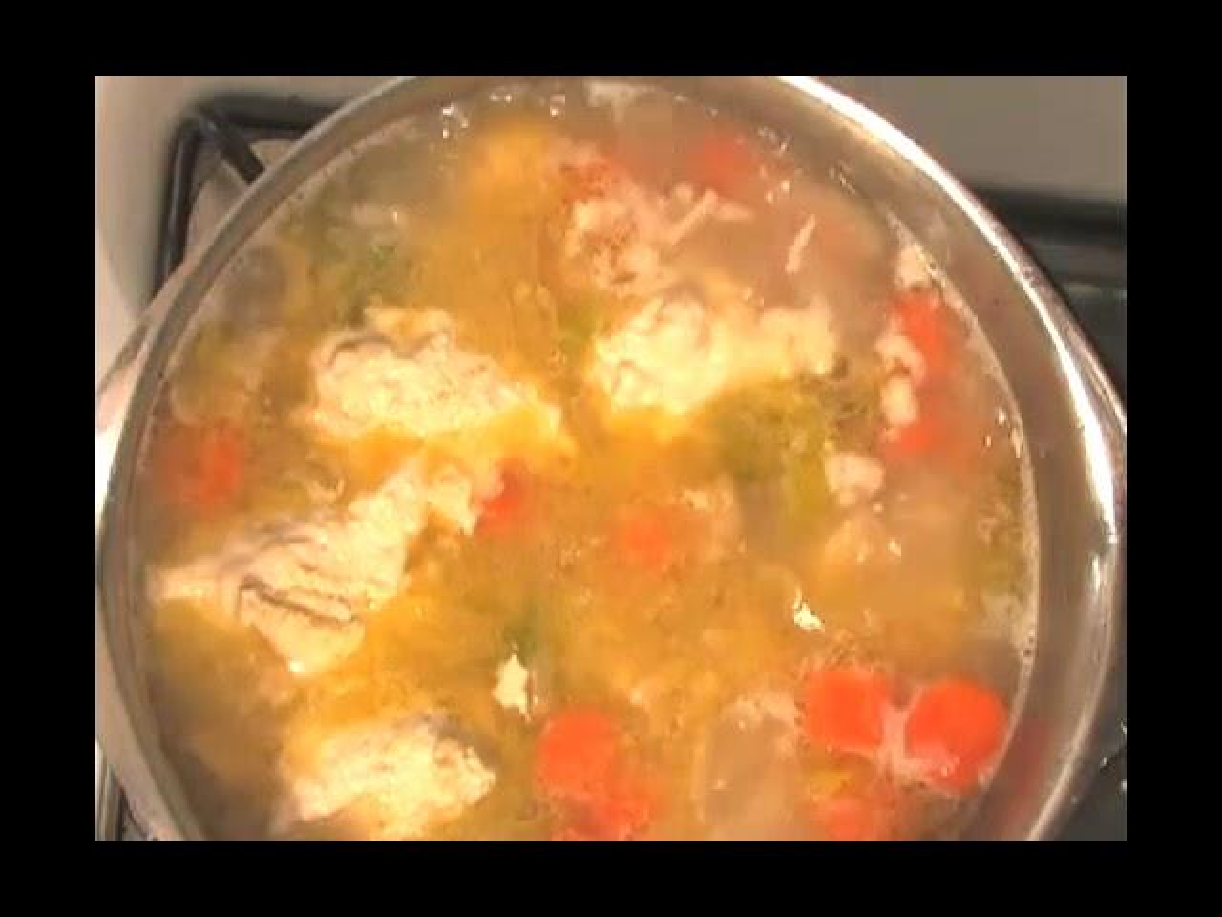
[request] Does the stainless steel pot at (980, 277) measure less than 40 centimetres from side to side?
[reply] Yes.
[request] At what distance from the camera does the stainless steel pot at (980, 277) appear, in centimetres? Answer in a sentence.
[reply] The stainless steel pot at (980, 277) sits 76.1 centimetres from the camera.
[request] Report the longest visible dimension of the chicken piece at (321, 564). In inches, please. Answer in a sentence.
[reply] Taking its longest dimension, the chicken piece at (321, 564) measures about 3.4 inches.
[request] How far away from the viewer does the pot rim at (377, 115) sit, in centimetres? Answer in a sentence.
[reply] Seen from the camera, the pot rim at (377, 115) lies at a depth of 74.7 centimetres.
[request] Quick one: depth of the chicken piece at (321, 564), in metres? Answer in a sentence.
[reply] Looking through the camera, the chicken piece at (321, 564) is about 0.726 metres away.
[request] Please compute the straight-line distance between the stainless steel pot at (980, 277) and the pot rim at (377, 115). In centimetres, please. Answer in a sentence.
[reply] A straight line from the stainless steel pot at (980, 277) to the pot rim at (377, 115) would be 16.4 centimetres long.
